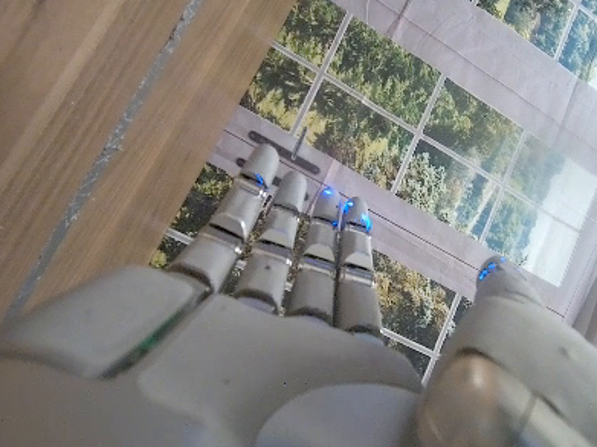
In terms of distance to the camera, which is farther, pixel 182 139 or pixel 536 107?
pixel 536 107

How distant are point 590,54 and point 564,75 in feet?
0.26

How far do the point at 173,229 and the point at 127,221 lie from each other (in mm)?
154

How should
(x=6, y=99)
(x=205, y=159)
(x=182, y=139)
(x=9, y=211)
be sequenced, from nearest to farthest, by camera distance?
(x=6, y=99)
(x=9, y=211)
(x=182, y=139)
(x=205, y=159)

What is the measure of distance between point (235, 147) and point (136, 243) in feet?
0.66

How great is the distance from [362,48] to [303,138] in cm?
18.5

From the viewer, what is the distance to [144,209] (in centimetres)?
44.6

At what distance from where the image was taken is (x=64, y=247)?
1.088 feet

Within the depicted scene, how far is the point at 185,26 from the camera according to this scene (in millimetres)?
330

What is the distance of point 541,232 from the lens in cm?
59.9

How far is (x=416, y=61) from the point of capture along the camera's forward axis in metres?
0.60

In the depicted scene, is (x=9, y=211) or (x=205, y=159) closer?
(x=9, y=211)

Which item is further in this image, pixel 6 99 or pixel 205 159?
pixel 205 159

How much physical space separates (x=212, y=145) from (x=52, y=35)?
0.35 m

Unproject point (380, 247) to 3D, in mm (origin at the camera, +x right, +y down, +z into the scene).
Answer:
(149, 41, 591)

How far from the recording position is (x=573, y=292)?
597 millimetres

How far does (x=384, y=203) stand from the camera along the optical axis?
593mm

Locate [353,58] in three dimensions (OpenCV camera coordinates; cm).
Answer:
(10.0, -26.6, 60.1)

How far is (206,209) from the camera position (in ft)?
1.90

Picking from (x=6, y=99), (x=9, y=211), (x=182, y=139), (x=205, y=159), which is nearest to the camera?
(x=6, y=99)

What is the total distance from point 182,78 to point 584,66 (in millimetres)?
749

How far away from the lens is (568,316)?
596 mm

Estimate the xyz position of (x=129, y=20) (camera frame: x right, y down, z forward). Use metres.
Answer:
(-0.109, -0.125, 0.263)
